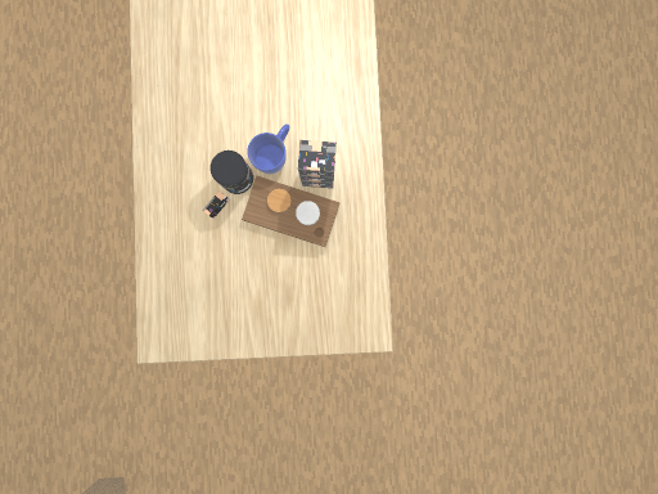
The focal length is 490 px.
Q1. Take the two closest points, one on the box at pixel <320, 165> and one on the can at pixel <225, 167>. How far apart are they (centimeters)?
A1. 11

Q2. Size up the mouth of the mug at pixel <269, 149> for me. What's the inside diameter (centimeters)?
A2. 8

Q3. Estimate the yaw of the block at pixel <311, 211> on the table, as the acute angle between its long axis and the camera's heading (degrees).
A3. 75

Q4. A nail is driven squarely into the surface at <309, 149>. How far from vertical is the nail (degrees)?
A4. 0

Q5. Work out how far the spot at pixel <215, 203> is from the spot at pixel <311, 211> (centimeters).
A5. 21

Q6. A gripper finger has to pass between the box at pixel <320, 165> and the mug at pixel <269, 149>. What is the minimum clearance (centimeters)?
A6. 4

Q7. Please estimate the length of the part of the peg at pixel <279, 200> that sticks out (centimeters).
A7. 1

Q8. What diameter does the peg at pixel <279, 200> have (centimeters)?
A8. 5

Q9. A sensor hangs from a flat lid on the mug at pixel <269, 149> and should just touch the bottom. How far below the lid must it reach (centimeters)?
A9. 7

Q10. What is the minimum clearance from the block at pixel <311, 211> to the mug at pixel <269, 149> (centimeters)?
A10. 1

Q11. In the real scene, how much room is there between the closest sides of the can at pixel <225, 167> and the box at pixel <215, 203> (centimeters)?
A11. 1

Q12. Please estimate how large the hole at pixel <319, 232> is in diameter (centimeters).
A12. 2

